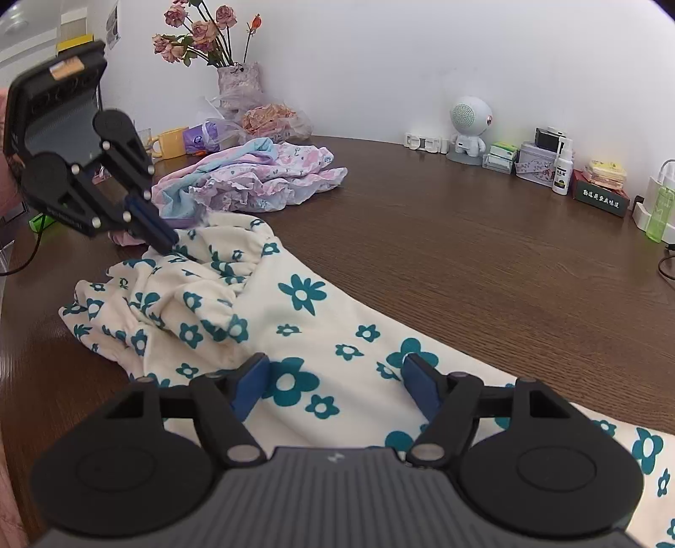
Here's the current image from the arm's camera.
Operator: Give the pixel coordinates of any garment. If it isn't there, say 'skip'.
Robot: (304, 329)
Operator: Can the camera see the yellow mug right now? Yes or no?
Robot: yes
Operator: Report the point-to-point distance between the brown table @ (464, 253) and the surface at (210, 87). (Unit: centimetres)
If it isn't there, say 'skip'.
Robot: Best guess: 120.7 centimetres.
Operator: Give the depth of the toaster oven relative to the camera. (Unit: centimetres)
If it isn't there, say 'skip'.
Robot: skip
